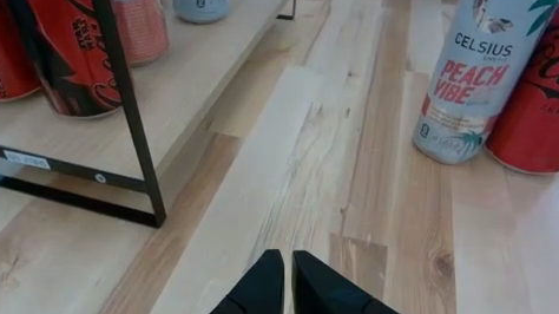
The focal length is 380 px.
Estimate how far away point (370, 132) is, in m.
0.348
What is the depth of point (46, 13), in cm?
22.7
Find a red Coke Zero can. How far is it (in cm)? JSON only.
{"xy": [52, 8], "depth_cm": 22.6}
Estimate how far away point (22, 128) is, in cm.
27.0
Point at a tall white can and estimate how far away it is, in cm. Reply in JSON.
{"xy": [502, 13], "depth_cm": 23.0}
